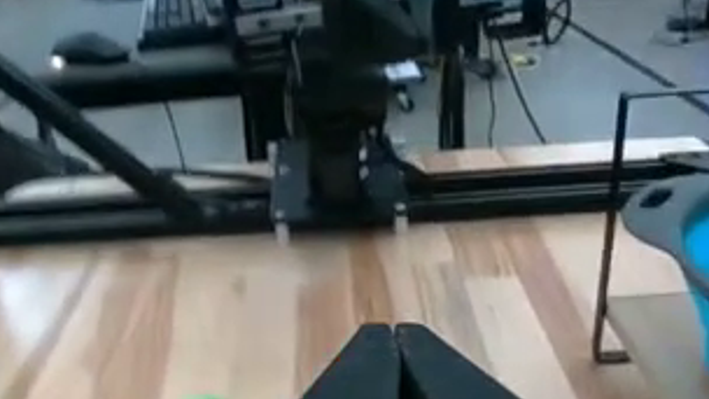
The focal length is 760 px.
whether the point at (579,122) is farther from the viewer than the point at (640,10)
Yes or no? No.
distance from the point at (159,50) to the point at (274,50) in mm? 714 millimetres.
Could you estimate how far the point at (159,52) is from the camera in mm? 1112 millimetres.
